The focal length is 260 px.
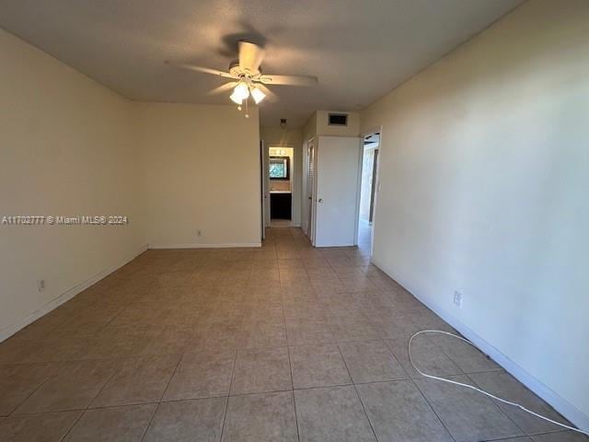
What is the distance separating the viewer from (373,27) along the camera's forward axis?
2.02 metres

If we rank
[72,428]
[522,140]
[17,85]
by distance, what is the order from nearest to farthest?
[72,428]
[522,140]
[17,85]

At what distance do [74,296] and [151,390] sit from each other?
2.00 metres

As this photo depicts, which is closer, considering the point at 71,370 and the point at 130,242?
the point at 71,370

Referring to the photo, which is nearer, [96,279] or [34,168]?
[34,168]

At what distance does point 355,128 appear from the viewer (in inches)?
190

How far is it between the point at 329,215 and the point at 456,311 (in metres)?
2.86

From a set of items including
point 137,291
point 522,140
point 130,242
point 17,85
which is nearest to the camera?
point 522,140

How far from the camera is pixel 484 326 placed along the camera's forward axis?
212 cm

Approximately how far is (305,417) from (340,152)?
4.14 metres

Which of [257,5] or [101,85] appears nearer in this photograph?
[257,5]

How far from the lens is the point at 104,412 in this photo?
4.99 ft

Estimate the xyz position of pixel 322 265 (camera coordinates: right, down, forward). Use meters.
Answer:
(0.44, 0.70, 4.04)

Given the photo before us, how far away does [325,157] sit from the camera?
475 cm

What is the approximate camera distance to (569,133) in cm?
151

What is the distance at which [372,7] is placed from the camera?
178cm

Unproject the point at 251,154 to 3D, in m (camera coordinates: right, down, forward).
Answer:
(-0.78, -1.22, 4.70)

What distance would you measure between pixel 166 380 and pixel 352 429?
125 cm

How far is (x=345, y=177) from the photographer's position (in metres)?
4.87

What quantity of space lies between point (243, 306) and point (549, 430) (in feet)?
7.91

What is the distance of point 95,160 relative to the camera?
329 cm

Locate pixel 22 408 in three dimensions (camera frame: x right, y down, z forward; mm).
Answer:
(-1620, 1116, 1534)

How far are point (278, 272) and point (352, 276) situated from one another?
3.49ft
